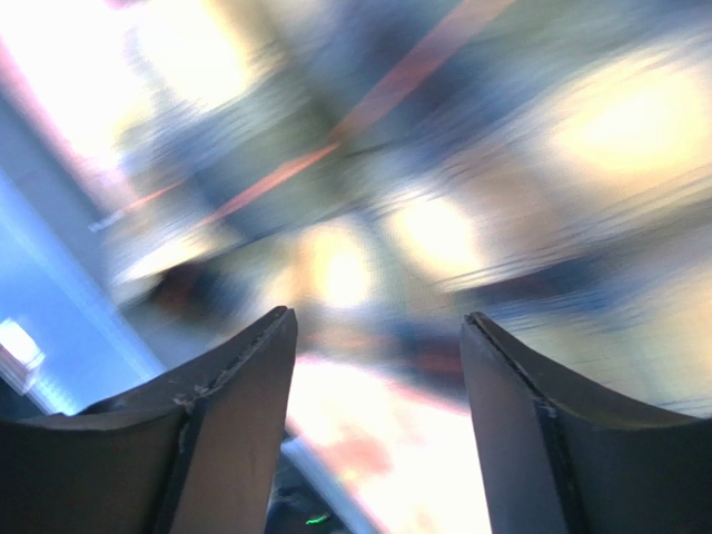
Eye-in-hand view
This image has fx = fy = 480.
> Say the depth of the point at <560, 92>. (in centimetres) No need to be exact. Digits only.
16
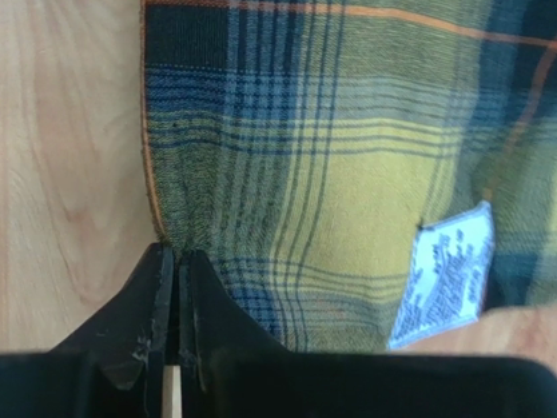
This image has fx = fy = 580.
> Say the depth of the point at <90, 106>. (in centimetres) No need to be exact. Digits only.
16
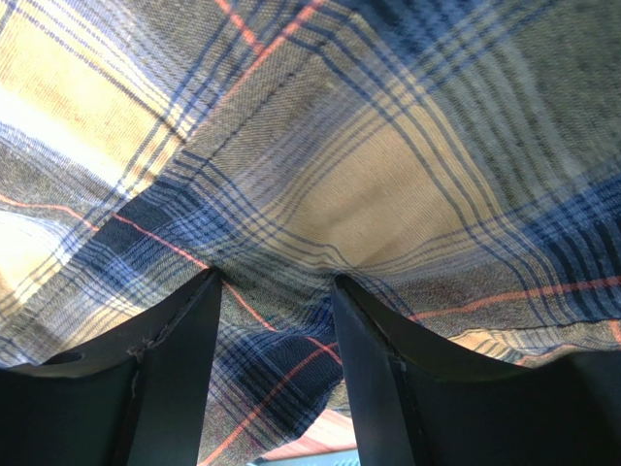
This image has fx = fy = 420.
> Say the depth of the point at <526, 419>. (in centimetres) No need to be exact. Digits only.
4
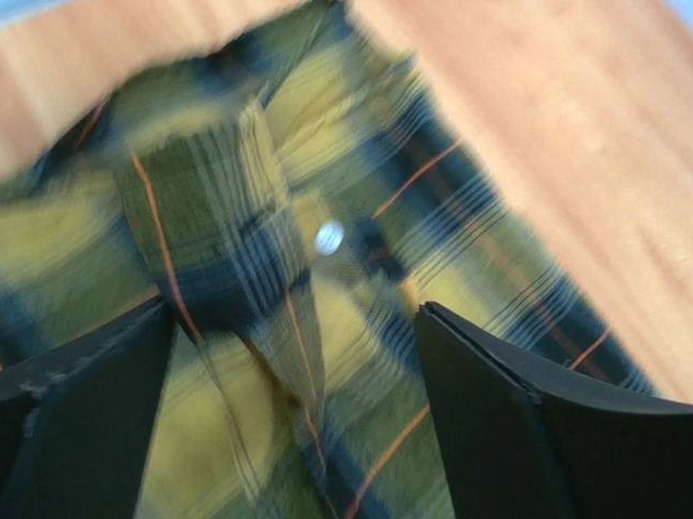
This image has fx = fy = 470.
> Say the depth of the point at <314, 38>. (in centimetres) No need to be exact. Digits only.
25
